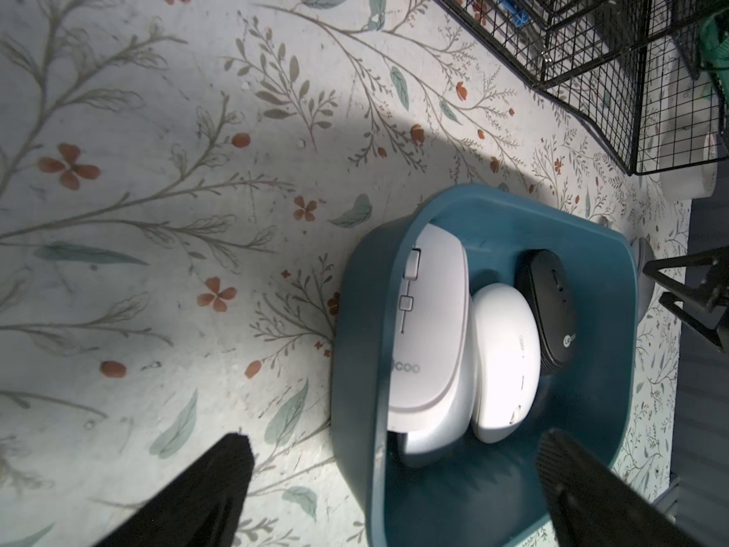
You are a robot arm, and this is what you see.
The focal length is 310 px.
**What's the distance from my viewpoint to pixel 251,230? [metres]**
Around 0.145 m.

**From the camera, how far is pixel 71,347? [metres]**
Around 0.117 m.

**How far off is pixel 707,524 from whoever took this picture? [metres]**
Around 0.498 m.

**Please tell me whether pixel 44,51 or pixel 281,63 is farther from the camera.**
Pixel 281,63.

